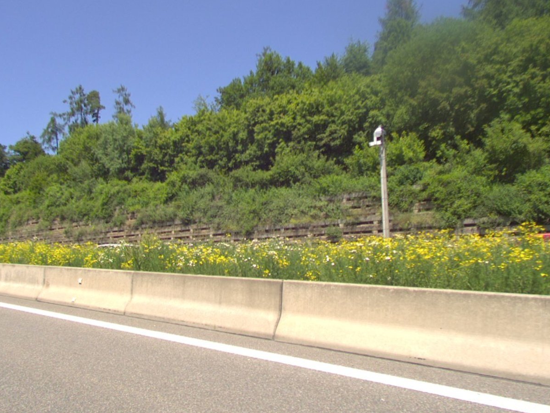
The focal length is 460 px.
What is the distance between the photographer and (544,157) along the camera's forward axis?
88.5 feet

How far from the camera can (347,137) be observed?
38.0 m

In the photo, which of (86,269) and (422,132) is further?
(422,132)

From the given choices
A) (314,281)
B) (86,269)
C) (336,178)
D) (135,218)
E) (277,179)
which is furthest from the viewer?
(135,218)

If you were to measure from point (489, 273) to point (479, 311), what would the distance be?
0.59m

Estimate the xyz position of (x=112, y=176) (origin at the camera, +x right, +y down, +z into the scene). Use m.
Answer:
(-20.54, -3.65, 56.29)

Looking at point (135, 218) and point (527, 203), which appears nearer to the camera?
point (527, 203)

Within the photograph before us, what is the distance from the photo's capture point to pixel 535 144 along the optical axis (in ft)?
87.9

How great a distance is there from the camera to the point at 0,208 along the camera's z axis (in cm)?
6440

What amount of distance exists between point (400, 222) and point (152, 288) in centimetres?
2332

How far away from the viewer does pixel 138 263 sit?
945 centimetres

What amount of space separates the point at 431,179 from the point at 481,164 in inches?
108

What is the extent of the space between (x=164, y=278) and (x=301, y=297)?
9.43 feet

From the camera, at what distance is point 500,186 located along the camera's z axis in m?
27.8

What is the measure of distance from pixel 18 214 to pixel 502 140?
5848 cm

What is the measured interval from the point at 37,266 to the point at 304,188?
79.1 ft

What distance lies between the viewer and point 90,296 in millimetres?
9294

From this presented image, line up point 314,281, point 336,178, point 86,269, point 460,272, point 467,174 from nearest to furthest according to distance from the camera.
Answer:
point 460,272 → point 314,281 → point 86,269 → point 467,174 → point 336,178

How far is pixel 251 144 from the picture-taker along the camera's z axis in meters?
45.0

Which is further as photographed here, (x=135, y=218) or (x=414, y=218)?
(x=135, y=218)

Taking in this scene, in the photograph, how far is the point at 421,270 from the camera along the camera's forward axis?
20.7 ft

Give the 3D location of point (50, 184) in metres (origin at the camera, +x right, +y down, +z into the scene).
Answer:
(-30.69, -3.00, 59.84)

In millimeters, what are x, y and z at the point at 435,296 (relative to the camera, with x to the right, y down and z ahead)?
(1815, 1013, 5482)
